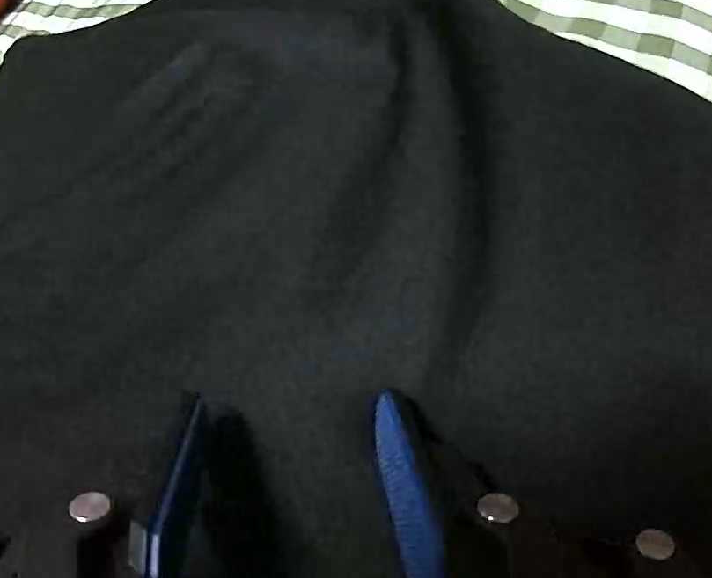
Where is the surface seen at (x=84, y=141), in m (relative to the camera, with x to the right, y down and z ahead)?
(-0.111, -0.061, 0.196)

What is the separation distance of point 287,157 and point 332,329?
0.056m

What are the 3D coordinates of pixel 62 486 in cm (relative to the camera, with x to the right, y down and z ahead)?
(-8.3, 5.8, 13.2)

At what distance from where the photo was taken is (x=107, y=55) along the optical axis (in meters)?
0.221

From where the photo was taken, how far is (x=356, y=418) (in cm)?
12.1

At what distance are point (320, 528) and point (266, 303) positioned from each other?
0.058 m

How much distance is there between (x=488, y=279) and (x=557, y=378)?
2.8 cm

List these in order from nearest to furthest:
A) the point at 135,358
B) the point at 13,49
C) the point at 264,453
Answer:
the point at 264,453 < the point at 135,358 < the point at 13,49

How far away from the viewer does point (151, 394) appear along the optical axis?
0.140 m

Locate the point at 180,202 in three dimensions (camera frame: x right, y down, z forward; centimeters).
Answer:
(-5.5, -2.7, 16.3)

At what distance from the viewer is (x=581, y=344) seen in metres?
0.111

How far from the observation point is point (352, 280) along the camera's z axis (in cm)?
13.3

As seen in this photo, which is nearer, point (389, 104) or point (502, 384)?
point (502, 384)

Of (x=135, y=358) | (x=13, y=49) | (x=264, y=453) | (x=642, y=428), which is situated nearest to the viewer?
(x=642, y=428)

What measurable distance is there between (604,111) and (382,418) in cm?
9.1

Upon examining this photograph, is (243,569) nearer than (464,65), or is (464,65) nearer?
(243,569)

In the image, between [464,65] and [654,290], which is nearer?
[654,290]

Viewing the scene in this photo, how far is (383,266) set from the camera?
131 millimetres

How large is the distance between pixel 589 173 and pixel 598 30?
10.3cm

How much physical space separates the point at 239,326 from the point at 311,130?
0.203 feet

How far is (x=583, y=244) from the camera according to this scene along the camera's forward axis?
0.117m

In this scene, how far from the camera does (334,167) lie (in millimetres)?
147

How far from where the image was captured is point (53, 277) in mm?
168
